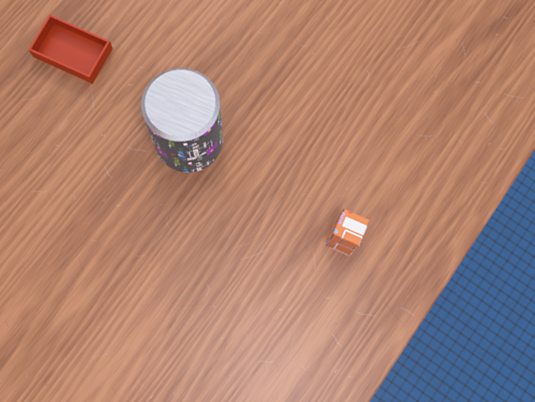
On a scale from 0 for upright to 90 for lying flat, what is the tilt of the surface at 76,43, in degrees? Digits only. 90
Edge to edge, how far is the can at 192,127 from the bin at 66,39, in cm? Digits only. 9.1
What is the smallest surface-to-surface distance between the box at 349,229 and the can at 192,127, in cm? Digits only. 14.4
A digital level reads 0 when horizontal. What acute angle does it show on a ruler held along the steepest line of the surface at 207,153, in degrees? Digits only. 90
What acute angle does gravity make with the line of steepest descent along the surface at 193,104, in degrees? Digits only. 90
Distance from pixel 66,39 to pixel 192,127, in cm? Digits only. 23.6
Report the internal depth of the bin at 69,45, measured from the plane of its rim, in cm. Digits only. 1.6
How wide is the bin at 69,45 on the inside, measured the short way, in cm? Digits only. 4.3
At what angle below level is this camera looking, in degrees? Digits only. 76
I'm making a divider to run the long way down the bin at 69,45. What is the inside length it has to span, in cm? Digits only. 7.2
